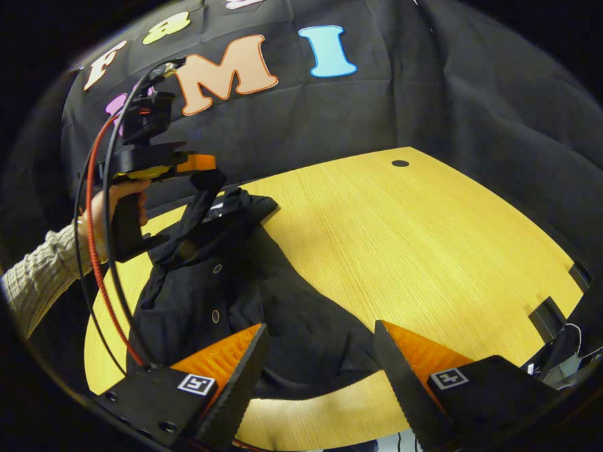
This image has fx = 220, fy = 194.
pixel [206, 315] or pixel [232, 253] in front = Pixel [206, 315]
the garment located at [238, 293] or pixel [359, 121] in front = The garment located at [238, 293]
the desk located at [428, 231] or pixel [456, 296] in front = Pixel [456, 296]
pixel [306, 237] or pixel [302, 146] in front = Pixel [306, 237]
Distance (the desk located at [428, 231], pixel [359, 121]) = 56.9 cm
